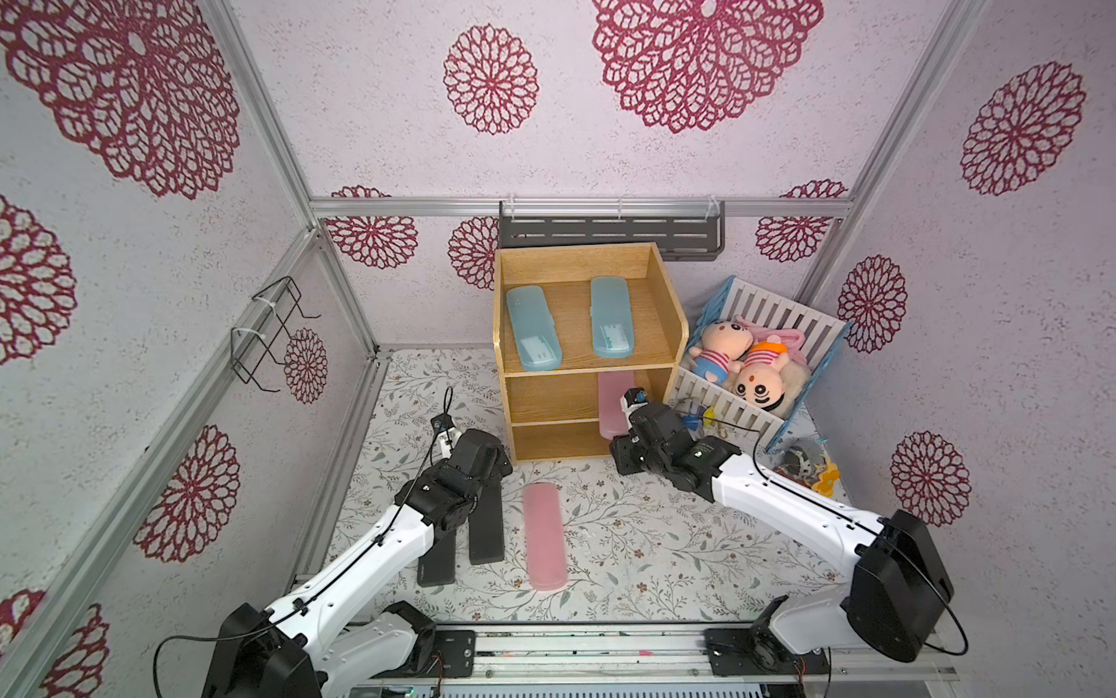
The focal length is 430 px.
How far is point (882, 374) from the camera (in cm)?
90.9
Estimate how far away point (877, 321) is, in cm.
92.2
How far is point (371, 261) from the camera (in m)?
1.074
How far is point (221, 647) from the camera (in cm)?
40.8
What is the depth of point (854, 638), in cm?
51.3
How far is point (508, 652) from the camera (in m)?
0.772
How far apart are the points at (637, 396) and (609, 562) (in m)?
0.351
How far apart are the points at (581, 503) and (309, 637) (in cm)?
60.3
